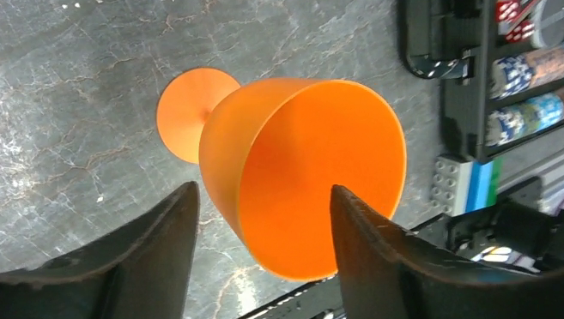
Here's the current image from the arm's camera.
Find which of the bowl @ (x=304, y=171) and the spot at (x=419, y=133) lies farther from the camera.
The spot at (x=419, y=133)
